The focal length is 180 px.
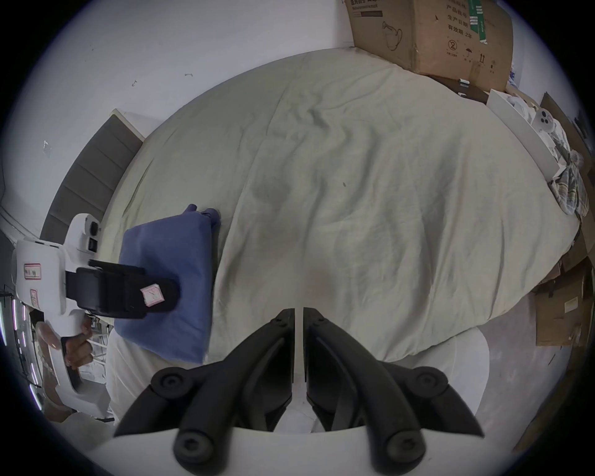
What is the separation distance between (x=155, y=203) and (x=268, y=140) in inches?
11.40

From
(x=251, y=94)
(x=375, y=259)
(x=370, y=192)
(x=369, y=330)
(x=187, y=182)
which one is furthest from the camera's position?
(x=251, y=94)

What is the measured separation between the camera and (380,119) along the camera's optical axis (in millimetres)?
220

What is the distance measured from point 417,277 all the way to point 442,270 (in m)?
0.030

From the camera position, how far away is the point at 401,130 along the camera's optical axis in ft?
0.662

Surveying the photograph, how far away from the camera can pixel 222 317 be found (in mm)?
172

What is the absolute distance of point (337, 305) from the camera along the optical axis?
5.80 inches

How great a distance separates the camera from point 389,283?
0.141 meters

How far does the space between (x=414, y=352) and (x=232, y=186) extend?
0.975ft

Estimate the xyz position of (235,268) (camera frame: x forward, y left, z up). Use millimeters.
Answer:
(186, 69, -33)

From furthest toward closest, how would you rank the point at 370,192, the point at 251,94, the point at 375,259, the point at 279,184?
the point at 251,94
the point at 279,184
the point at 370,192
the point at 375,259

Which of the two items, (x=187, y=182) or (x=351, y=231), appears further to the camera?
(x=187, y=182)

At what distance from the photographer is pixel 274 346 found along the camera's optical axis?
0.230ft

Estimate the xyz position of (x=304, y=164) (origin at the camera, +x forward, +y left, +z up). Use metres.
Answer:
(0.217, -0.010, 0.097)

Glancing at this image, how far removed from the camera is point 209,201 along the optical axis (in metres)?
0.243

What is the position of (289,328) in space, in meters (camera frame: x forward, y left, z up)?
(0.084, 0.004, -0.047)

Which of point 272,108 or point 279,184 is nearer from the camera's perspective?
point 279,184

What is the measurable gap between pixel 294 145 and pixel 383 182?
0.140 m

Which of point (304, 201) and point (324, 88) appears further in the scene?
point (324, 88)

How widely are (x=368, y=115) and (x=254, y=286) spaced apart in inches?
12.07

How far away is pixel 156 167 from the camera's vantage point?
39.7 centimetres

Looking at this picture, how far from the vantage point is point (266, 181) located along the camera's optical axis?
0.224m

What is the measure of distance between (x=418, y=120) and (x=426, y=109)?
60 millimetres
